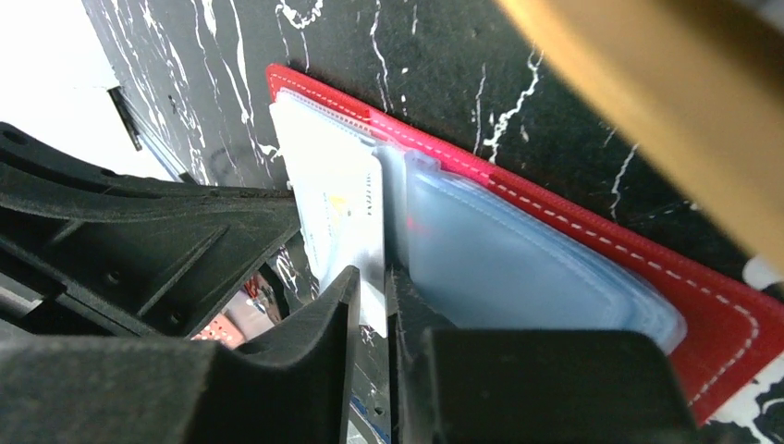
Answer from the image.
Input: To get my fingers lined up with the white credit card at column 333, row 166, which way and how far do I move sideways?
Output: It's 0.012 m left.
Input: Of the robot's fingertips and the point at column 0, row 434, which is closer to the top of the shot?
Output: The robot's fingertips are nearer the top of the shot than the point at column 0, row 434.
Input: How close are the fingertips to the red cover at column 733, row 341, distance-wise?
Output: It measures 0.105 m.
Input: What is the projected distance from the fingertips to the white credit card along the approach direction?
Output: About 0.020 m.
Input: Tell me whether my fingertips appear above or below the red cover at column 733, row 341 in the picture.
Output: The fingertips appear above the red cover at column 733, row 341 in the picture.
